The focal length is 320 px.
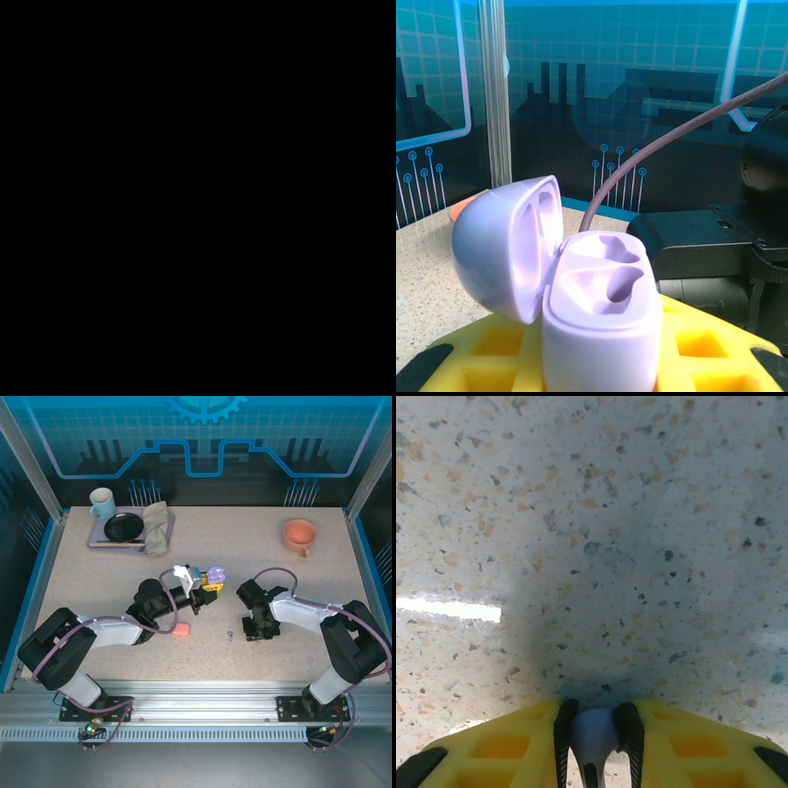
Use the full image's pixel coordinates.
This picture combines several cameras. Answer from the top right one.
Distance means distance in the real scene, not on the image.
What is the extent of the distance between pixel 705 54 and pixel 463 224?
0.610 metres

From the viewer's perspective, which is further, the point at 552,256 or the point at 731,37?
the point at 731,37

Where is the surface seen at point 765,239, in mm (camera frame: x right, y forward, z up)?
(82, 148, -21)

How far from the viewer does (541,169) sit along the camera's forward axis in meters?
0.792

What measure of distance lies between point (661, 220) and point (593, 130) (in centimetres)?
56.3

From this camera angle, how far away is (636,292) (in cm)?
6.1

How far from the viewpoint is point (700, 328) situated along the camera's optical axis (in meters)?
0.071

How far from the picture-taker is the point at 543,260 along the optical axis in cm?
7.3

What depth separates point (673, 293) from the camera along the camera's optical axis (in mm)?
142

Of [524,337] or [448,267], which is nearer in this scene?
[524,337]

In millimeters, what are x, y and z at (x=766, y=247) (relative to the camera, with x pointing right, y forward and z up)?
(79, 142, -23)

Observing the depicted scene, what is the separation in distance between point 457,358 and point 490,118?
29.96 inches

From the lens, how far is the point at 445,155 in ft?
2.201

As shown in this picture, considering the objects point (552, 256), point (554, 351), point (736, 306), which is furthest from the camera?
point (736, 306)

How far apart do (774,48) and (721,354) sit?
1.976ft

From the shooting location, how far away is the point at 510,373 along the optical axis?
6.1 cm

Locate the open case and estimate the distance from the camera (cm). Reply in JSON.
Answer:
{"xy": [596, 301], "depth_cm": 6.4}

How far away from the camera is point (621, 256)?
3.08 inches
